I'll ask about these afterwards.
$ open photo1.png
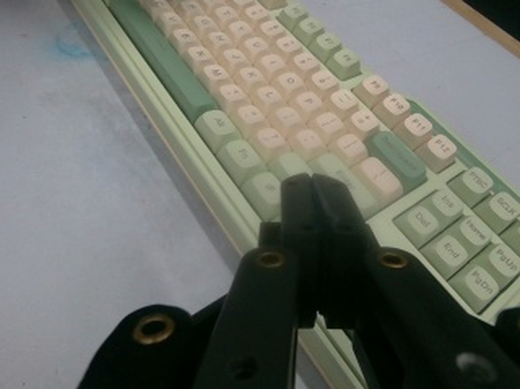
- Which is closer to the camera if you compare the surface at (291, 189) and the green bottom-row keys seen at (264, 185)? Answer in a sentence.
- Between the surface at (291, 189) and the green bottom-row keys seen at (264, 185), the lens is nearest to the surface at (291, 189).
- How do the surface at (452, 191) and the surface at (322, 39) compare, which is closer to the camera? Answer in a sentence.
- Of the surface at (452, 191) and the surface at (322, 39), nearest the camera position is the surface at (452, 191).
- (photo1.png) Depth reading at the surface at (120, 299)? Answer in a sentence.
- The surface at (120, 299) lies at roughly 15.6 cm from the camera.
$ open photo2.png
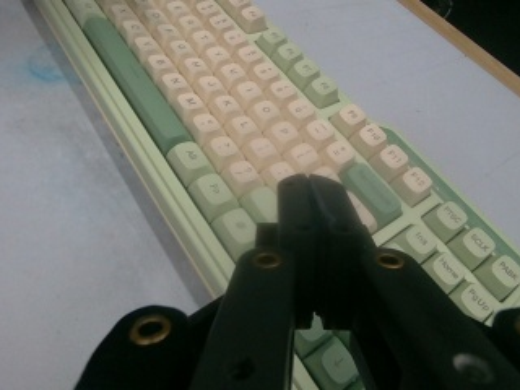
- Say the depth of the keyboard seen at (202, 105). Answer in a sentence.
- In camera coordinates, the keyboard seen at (202, 105) has a depth of 20.6 cm.
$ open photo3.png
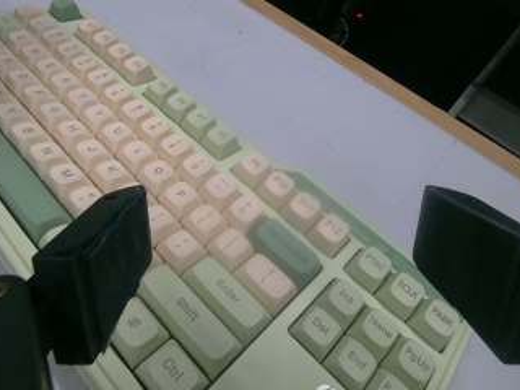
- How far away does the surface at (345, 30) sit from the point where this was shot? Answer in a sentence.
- The distance from the camera to the surface at (345, 30) comes out to 178.7 cm.
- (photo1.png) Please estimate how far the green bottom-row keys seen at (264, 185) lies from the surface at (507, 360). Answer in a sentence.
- From the green bottom-row keys seen at (264, 185) to the surface at (507, 360) it is 12.8 cm.
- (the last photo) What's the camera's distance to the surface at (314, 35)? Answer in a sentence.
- The surface at (314, 35) has a depth from the camera of 51.3 cm.
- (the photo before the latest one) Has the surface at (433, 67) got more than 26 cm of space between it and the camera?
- Yes.
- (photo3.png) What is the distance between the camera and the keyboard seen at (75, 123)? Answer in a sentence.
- The keyboard seen at (75, 123) is at a depth of 19.6 cm.
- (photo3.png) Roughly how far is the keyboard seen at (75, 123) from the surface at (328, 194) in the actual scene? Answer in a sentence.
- The Euclidean distance from the keyboard seen at (75, 123) to the surface at (328, 194) measures 15.2 cm.
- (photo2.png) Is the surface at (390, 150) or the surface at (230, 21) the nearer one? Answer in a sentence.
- From the camera's viewpoint, the closer of the surface at (390, 150) and the surface at (230, 21) is the surface at (390, 150).
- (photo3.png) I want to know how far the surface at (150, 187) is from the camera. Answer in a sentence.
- The surface at (150, 187) is at a depth of 18.3 cm.
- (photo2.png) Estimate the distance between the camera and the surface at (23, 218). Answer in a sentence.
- From the lens, the surface at (23, 218) is about 17.6 cm away.
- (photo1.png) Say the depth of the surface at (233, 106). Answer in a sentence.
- The distance from the camera to the surface at (233, 106) comes out to 19.5 cm.
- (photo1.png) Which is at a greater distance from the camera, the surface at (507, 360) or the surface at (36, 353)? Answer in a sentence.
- Of the surface at (507, 360) and the surface at (36, 353), the one sitting further away is the surface at (36, 353).
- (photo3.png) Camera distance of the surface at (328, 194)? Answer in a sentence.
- Relative to the camera, the surface at (328, 194) sits at a depth of 21.4 cm.
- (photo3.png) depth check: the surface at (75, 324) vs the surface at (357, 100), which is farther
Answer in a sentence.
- Of the pair the surface at (75, 324) and the surface at (357, 100), the one farther out is the surface at (357, 100).
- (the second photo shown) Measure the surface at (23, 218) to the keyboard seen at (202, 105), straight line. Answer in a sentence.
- Going straight from the surface at (23, 218) to the keyboard seen at (202, 105) covers 10.7 cm.
